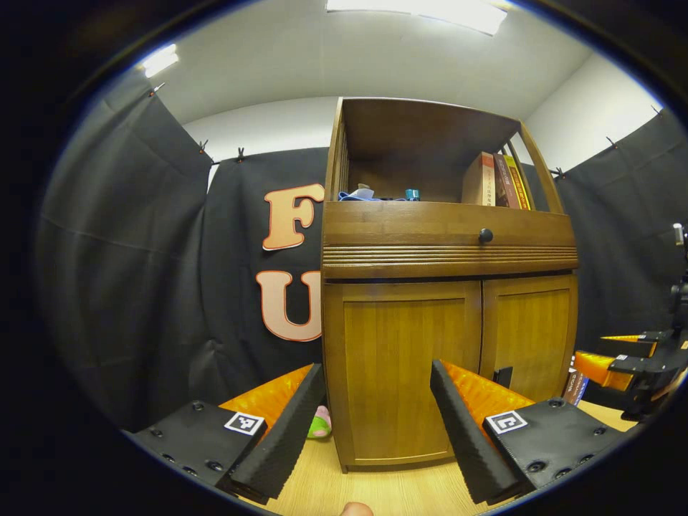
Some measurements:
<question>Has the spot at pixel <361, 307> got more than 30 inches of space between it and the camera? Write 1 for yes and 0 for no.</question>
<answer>0</answer>
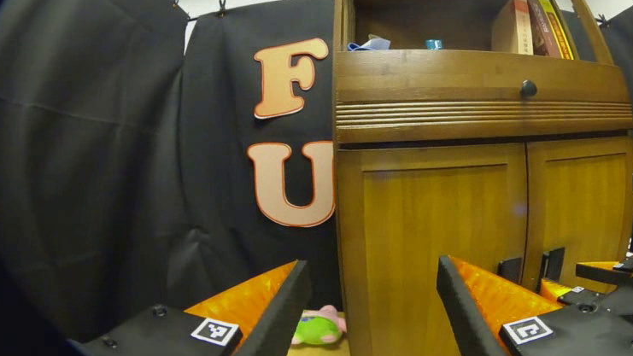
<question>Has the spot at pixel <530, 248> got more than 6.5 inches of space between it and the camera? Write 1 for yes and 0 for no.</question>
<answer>1</answer>
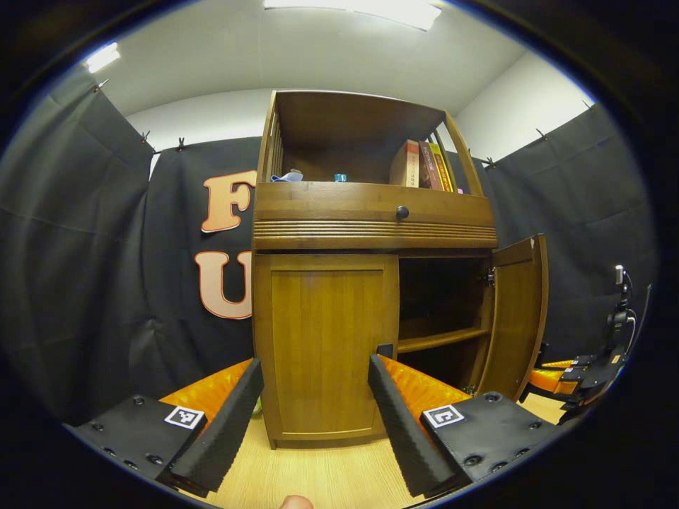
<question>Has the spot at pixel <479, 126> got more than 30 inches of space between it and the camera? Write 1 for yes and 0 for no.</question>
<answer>1</answer>
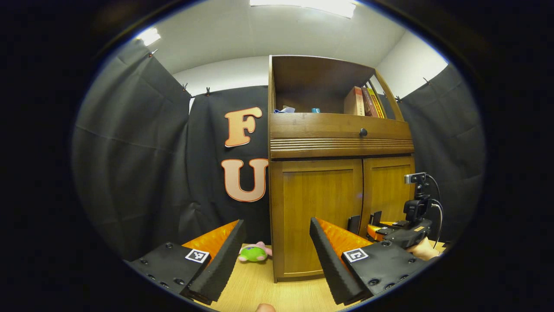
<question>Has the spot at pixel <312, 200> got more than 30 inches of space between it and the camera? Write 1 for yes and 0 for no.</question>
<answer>0</answer>
